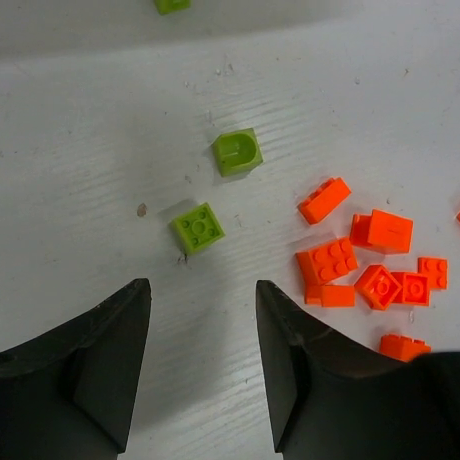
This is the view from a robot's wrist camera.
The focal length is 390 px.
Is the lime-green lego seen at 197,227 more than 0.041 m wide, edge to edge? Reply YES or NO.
NO

